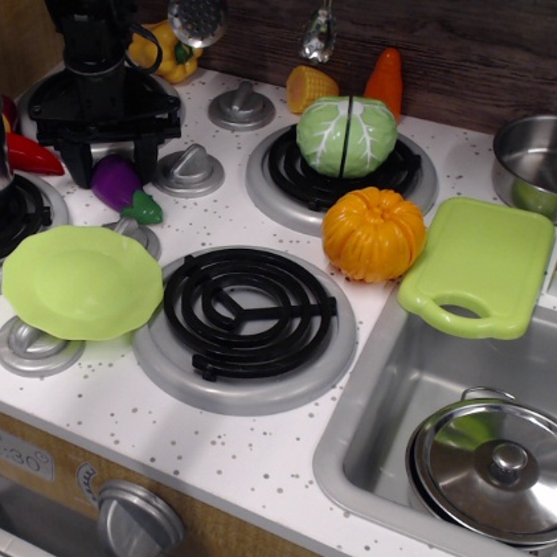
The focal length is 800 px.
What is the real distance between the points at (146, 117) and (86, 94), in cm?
4.4
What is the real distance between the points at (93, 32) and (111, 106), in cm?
5.9
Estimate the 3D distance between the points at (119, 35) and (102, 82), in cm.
3.3
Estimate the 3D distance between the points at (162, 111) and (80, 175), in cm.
8.0
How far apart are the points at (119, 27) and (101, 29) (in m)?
0.011
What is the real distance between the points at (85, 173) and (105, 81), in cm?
8.4
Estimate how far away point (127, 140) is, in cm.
56.3
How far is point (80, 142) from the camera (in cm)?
55.8
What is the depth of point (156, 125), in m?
0.556
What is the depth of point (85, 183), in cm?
58.6
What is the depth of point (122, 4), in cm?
46.8
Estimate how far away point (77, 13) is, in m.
0.475
